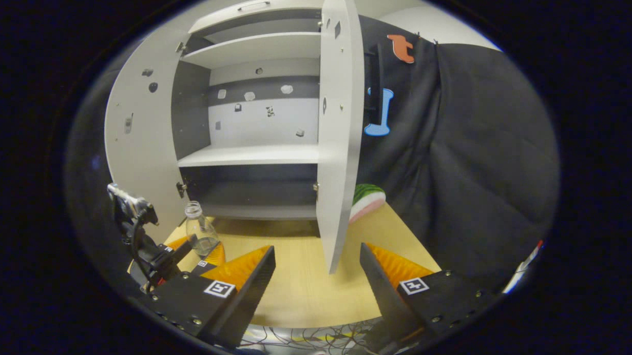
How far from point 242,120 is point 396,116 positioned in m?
0.744

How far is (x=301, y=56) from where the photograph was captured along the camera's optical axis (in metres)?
0.518

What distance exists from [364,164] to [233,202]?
65.7 centimetres

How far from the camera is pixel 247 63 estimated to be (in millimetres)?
511

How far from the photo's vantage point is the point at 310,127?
67.8 cm

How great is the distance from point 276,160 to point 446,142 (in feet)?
2.793

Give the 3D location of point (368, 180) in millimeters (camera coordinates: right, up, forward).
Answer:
(288, -20, 870)

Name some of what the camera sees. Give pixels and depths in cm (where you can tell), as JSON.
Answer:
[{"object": "table", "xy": [304, 294], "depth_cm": 33.7}, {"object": "bottle", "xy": [200, 236]}]

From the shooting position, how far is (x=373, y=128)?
2.440 ft

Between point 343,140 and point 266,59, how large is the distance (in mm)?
673

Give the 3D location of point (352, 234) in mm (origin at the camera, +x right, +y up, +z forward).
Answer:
(135, -237, 562)

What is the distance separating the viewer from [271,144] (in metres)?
0.648

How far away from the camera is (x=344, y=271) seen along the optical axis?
1.350 ft

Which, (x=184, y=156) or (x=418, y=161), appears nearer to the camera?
(x=184, y=156)

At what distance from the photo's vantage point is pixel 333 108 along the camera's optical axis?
24.9 centimetres

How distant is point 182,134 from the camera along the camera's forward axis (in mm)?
415

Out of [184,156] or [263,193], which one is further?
[263,193]
